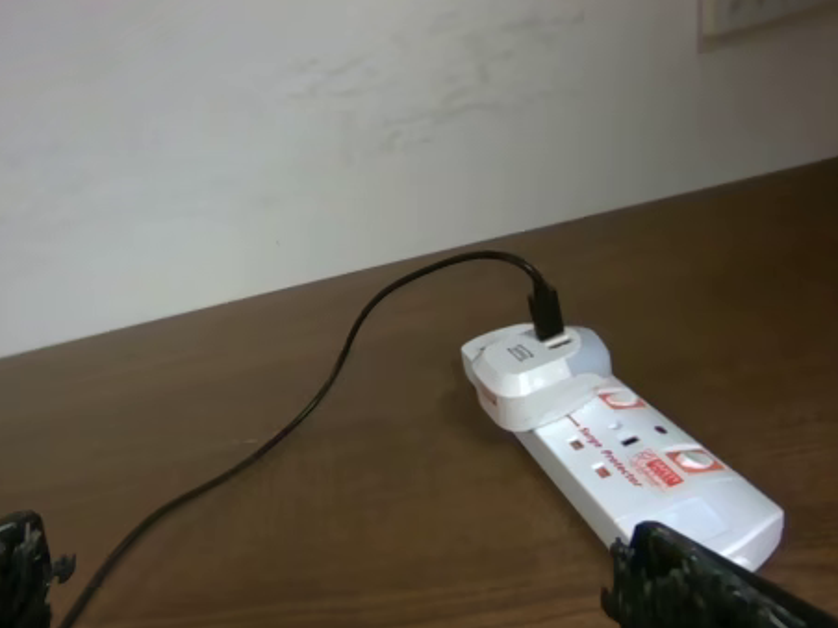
remaining end effector advance to the white adapter	0.155 m.
gripper lateral delta to the white adapter	0.135 m right.
